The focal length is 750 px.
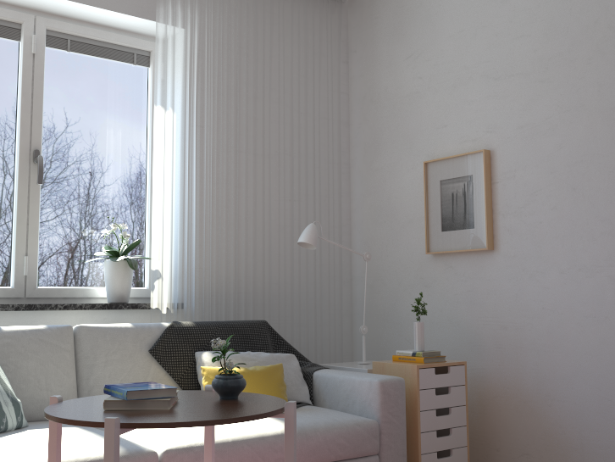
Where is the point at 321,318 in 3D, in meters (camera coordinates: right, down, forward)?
(0.08, 0.52, 4.47)

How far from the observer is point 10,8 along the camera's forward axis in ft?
12.4

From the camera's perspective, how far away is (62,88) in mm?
3944

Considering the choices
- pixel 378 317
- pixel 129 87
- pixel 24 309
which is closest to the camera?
pixel 24 309

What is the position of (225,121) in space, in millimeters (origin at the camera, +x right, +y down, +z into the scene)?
(-454, -608, 4158)

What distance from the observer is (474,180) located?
13.0 feet

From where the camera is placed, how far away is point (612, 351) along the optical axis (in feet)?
11.0

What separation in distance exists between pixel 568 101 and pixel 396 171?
1.17 metres

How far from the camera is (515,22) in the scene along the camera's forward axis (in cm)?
385

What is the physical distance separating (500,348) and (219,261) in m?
1.53

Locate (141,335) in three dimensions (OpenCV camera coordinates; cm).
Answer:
(-76, 48, 347)

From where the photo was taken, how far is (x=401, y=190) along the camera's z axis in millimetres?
4443

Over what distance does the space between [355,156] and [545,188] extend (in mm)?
1435

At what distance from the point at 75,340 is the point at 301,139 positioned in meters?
1.85

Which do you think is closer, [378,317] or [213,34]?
[213,34]

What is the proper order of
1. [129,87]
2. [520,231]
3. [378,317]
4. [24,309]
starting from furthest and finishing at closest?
[378,317]
[129,87]
[520,231]
[24,309]

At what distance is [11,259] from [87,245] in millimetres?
399

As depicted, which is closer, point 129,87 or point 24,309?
point 24,309

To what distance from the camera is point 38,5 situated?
12.4 ft

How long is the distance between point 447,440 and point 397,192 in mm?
1516

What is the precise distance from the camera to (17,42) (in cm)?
382

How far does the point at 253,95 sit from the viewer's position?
14.0 ft

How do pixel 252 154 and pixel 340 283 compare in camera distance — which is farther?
pixel 340 283
